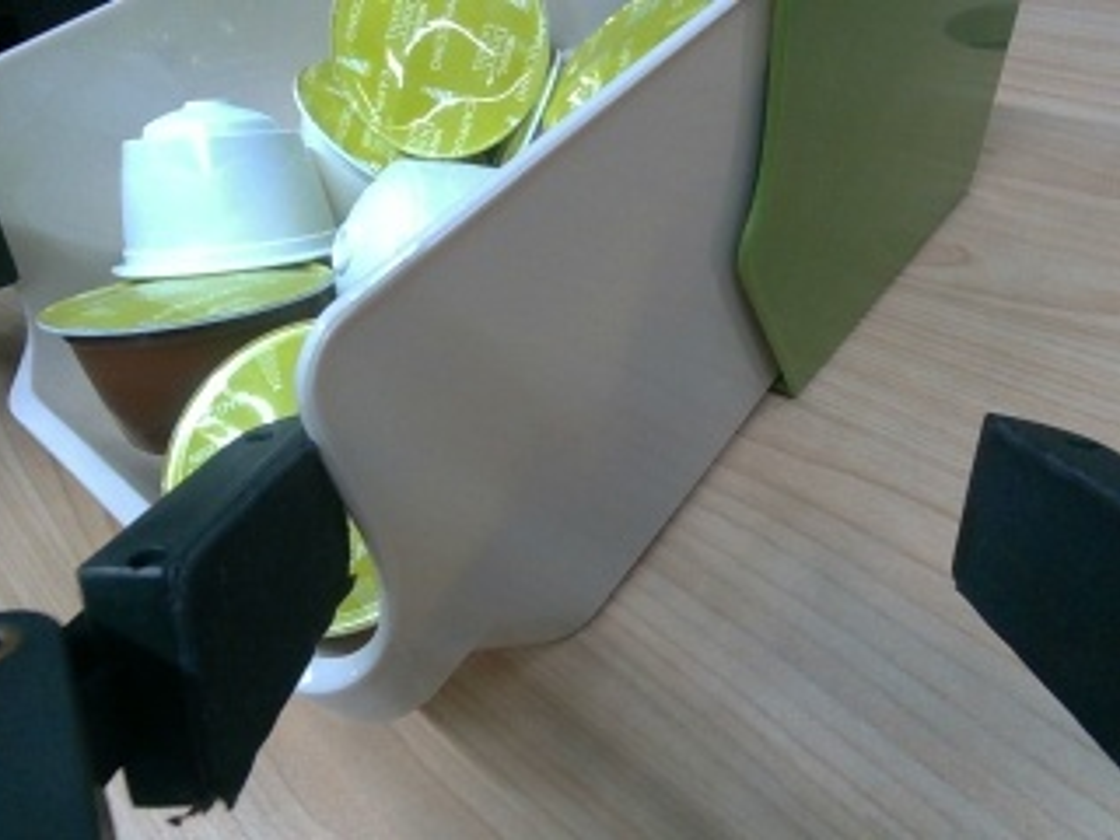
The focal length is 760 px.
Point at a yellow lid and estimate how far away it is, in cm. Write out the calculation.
Location: (446, 68)
Opposite edges: (348, 78), (544, 78)
Apparent size = 544 - 348 = 196 px
True size ~ 4.8 cm
Distance from the camera = focal length * true size / apparent size = 760 * 4.8 / 196 = 18.6 cm
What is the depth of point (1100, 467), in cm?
7.7
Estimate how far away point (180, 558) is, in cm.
6.3
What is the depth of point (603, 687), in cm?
16.5
